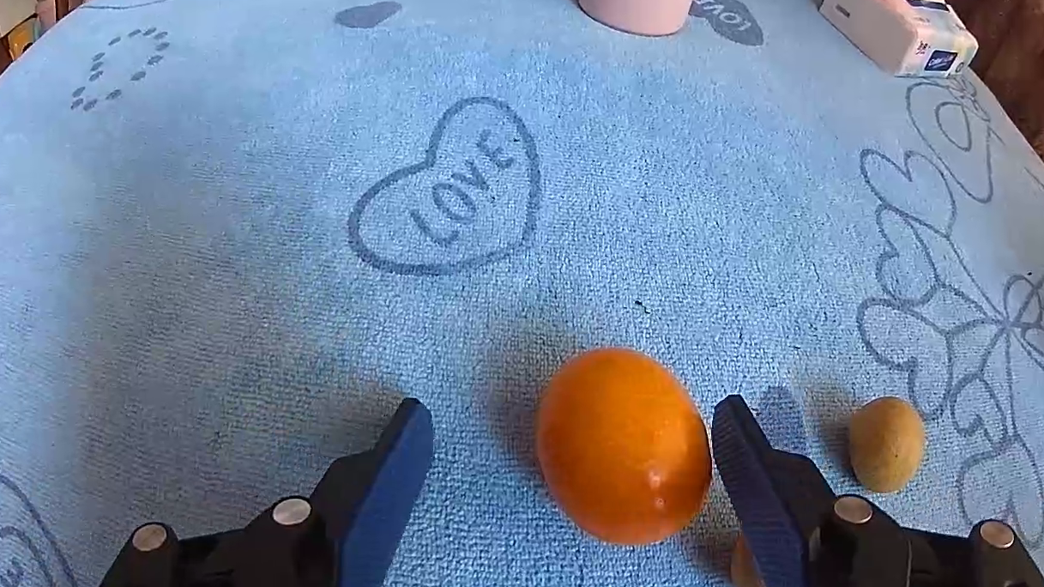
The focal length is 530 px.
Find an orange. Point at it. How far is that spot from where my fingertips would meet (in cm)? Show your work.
Where the fingertips would meet: pixel (571, 406), depth ≈ 13.1 cm
Orange: pixel (619, 444), depth ≈ 9.5 cm
Forward = object depth - fingertip depth = 9.5 - 13.1 = -3.6 cm
Right of the fingertips ≈ 0.9 cm
Down from the fingertips ≈ -0.2 cm
Distance = √(forward² + right² + down²) = √((-3.6)² + 0.9² + (-0.2)²) = 3.7 cm
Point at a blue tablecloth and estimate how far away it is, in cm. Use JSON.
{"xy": [235, 233], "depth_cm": 13.8}
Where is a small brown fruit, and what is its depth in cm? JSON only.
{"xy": [887, 444], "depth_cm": 12.0}
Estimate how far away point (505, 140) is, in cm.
18.4
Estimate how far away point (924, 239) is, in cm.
20.5
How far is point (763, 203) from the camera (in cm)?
19.4
